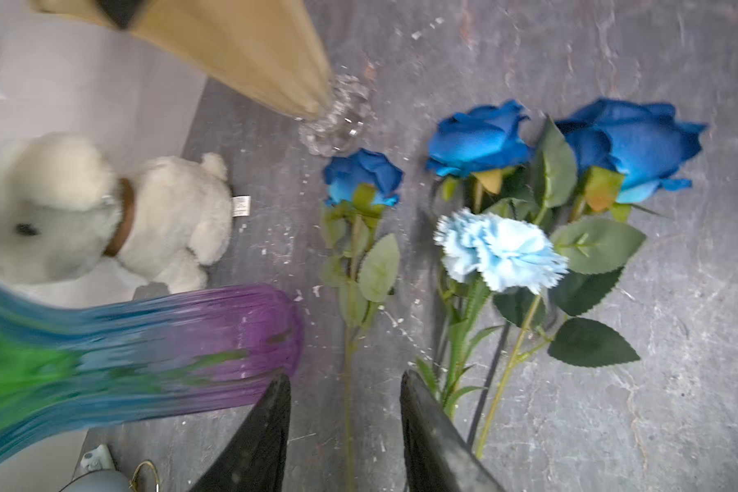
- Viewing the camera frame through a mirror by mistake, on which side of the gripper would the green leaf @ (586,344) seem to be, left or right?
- left
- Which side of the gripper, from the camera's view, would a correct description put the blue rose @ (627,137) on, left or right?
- right
